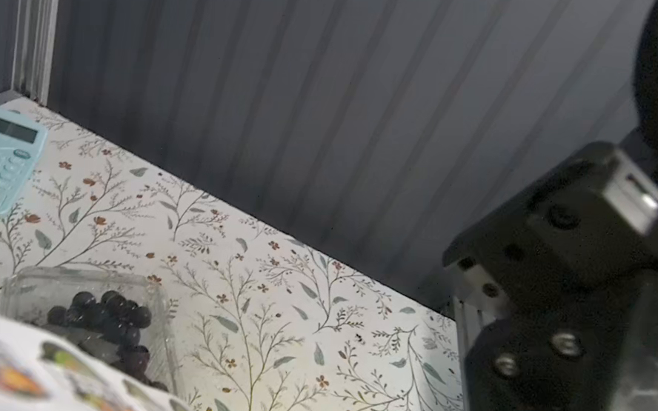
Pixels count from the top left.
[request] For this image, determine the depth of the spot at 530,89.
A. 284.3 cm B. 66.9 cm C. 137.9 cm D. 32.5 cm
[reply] B
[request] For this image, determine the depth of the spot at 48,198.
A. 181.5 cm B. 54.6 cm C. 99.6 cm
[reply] B
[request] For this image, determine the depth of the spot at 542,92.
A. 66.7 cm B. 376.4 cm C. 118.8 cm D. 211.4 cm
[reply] A
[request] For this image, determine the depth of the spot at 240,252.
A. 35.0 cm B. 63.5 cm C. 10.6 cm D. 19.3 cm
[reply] B
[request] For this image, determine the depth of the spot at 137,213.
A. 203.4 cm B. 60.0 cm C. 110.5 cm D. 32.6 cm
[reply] B
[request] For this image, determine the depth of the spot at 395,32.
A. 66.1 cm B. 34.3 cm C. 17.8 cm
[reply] A
